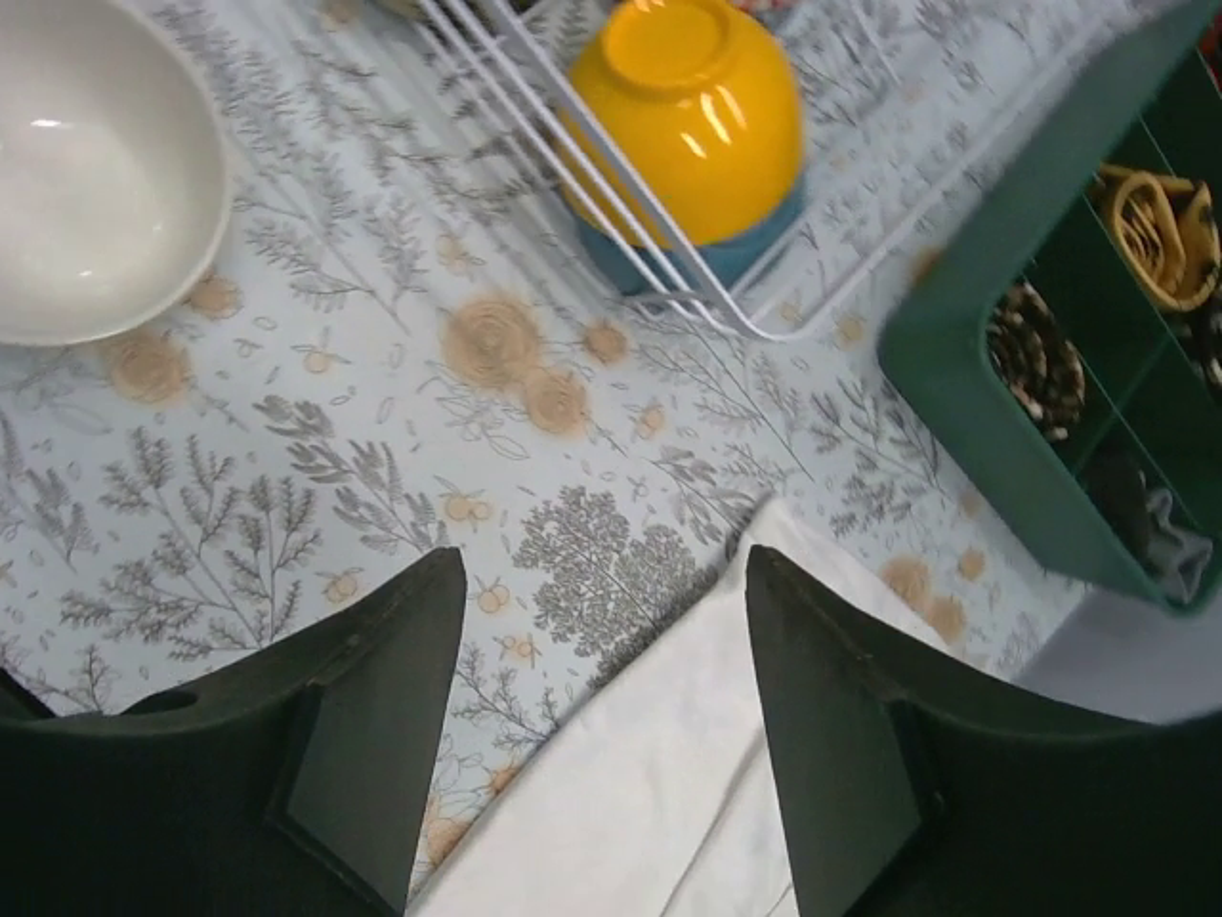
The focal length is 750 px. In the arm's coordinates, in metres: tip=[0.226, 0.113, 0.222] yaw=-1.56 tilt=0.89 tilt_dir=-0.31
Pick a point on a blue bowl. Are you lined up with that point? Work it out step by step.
Blue bowl: pixel (732, 256)
Spot straight below the gripper: (445, 489)
Gap right in the image ~ 0.115 m
Gap up in the image ~ 0.104 m
Image right, in the arm's axes = (cos(yaw), sin(yaw)) = (cos(-1.56), sin(-1.56)) = (0.011, -1.000)
Image up, in the arm's axes = (-sin(yaw), cos(yaw)) = (1.000, 0.011)
Move = gap right * image right + gap up * image up = 0.115 * (0.011, -1.000) + 0.104 * (1.000, 0.011) = (0.105, -0.114) m
Goal = tip + move = (0.226, 0.113) + (0.105, -0.114) = (0.331, -0.001) m
Distance to move = sqrt(0.105**2 + (-0.114)**2) = 0.155 m
Lined up (within 0.02 m)? 0.155 >= 0.02, so no
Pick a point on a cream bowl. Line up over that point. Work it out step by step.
Cream bowl: pixel (111, 142)
Spot straight below the gripper: (445, 489)
Gap right in the image ~ -0.131 m
Gap up in the image ~ 0.139 m
Image right, in the arm's axes = (cos(yaw), sin(yaw)) = (cos(-1.56), sin(-1.56)) = (0.011, -1.000)
Image up, in the arm's axes = (-sin(yaw), cos(yaw)) = (1.000, 0.011)
Move = gap right * image right + gap up * image up = -0.131 * (0.011, -1.000) + 0.139 * (1.000, 0.011) = (0.138, 0.133) m
Goal = tip + move = (0.226, 0.113) + (0.138, 0.133) = (0.364, 0.246) m
Distance to move = sqrt(0.138**2 + 0.133**2) = 0.192 m
Lined up already (within 0.02 m)? 0.192 >= 0.02, so no
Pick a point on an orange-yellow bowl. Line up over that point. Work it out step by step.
Orange-yellow bowl: pixel (690, 85)
Spot straight below the gripper: (445, 489)
Gap right in the image ~ 0.076 m
Gap up in the image ~ 0.155 m
Image right, in the arm's axes = (cos(yaw), sin(yaw)) = (cos(-1.56), sin(-1.56)) = (0.011, -1.000)
Image up, in the arm's axes = (-sin(yaw), cos(yaw)) = (1.000, 0.011)
Move = gap right * image right + gap up * image up = 0.076 * (0.011, -1.000) + 0.155 * (1.000, 0.011) = (0.156, -0.074) m
Goal = tip + move = (0.226, 0.113) + (0.156, -0.074) = (0.382, 0.039) m
Distance to move = sqrt(0.156**2 + (-0.074)**2) = 0.173 m
Lined up already (within 0.02 m)? 0.173 >= 0.02, so no
